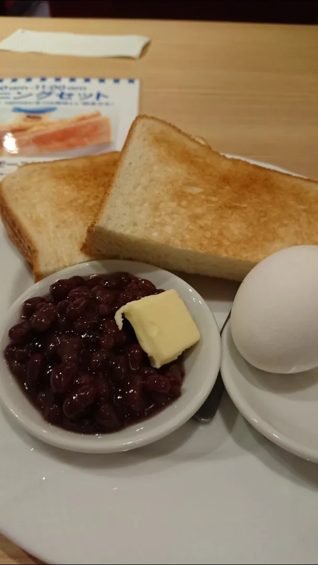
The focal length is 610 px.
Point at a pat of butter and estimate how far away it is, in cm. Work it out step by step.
Location: (161, 326)
Edges: (128, 302), (186, 347)
Size in the image = sqrt((186 - 128)^2 + (347 - 302)^2) = 73 px
Actual size: about 2.8 cm
Distance from the camera = focal length * actual size / size in the image = 610 * 2.8 / 73 = 23.4 cm
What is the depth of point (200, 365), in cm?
23.0
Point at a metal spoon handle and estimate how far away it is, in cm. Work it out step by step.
Location: (212, 396)
Edges: (205, 422), (230, 313)
Size in the image = sqrt((230 - 205)^2 + (422 - 313)^2) = 112 px
Actual size: about 4.2 cm
Distance from the camera = focal length * actual size / size in the image = 610 * 4.2 / 112 = 22.9 cm
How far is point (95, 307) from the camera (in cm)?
23.4
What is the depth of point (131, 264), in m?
0.27
